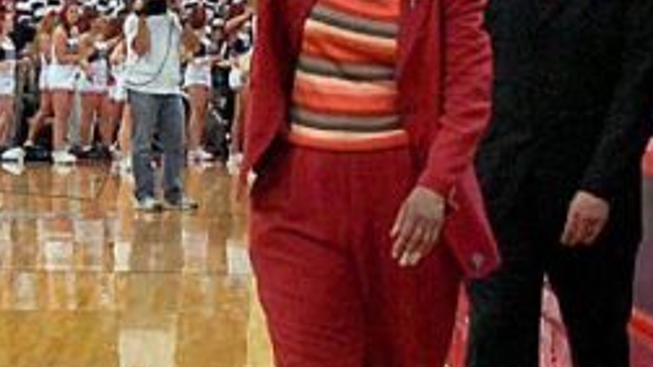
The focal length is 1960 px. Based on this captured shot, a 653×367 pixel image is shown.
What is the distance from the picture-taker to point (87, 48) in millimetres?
17837

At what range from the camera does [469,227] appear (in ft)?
12.4

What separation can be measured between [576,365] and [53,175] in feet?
40.4

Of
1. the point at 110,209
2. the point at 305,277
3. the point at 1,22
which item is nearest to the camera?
the point at 305,277

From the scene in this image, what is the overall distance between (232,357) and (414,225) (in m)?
3.59

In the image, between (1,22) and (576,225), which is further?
(1,22)

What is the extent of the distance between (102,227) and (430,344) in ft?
26.6

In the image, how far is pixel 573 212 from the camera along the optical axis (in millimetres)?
4263

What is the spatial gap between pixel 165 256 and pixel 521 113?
6160 mm

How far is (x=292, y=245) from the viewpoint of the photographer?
3.78 m

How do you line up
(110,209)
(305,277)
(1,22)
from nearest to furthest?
1. (305,277)
2. (110,209)
3. (1,22)

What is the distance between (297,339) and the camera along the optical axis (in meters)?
3.74

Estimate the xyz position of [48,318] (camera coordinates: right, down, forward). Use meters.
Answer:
(-1.14, 0.55, 8.02)

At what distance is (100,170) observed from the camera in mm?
17193

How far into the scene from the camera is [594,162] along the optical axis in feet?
14.1

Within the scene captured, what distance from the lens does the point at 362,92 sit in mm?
3765

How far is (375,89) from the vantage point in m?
3.76

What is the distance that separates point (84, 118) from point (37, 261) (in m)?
8.79

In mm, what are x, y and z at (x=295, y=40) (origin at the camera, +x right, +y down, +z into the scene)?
(-61, -277, 3807)

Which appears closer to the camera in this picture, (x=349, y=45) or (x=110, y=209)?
(x=349, y=45)

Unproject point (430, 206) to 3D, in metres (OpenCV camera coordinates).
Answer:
(0.19, 0.04, 3.61)

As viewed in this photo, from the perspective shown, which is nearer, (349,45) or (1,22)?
(349,45)

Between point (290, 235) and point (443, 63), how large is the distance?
17.4 inches
